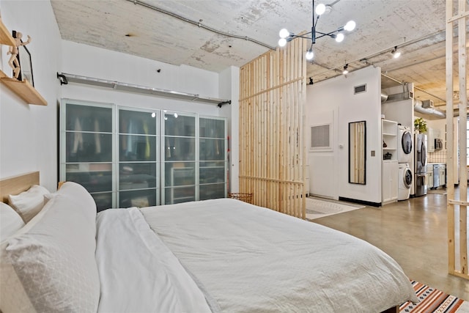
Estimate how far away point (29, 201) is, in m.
1.289
